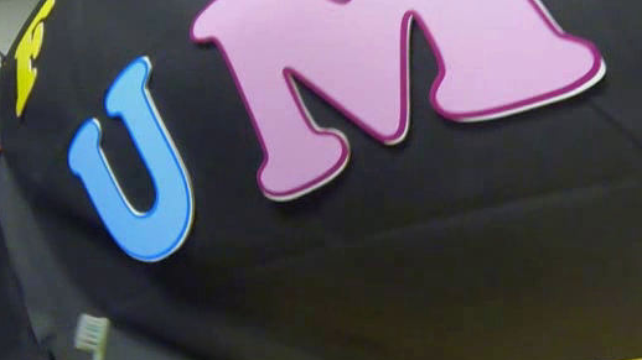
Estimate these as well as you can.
Question: Quick one: depth of the surface at (238, 88)?
Answer: 0.435 meters.

Question: What's the length of the vector from the surface at (465, 219) to the surface at (274, 111)?
Answer: 0.230 meters.

Question: What depth would a depth sensor at the camera report for the surface at (229, 187)?
Answer: 0.482 meters.

Question: Need depth of the surface at (190, 333) from the camera.
Answer: 0.636 meters.

Question: Need depth of the surface at (274, 111) from the camera.
Answer: 0.419 meters.

Question: How long would a straight line from the surface at (351, 6) to the surface at (229, 187) be?
Answer: 0.270 meters.

